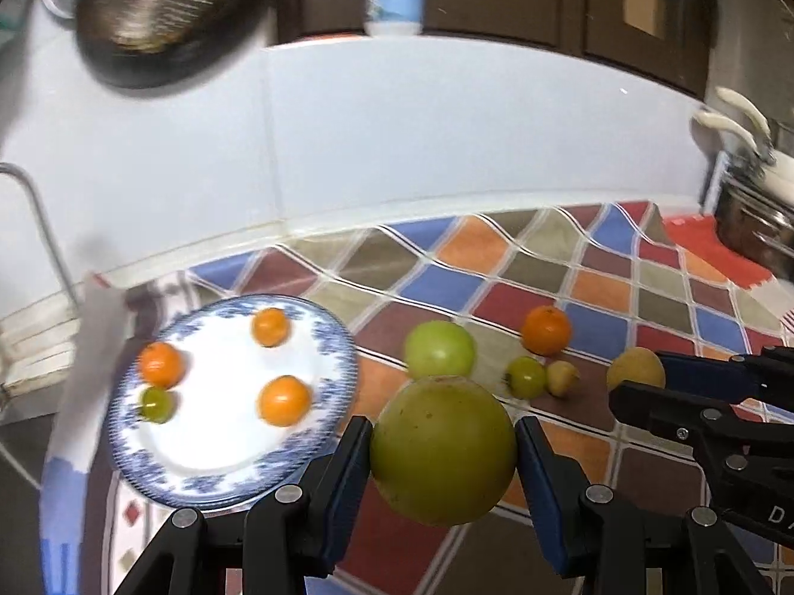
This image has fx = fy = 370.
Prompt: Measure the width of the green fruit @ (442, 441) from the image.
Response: Just about 4.3cm.

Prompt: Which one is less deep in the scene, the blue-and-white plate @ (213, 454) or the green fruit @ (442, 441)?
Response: It looks like the green fruit is nearer.

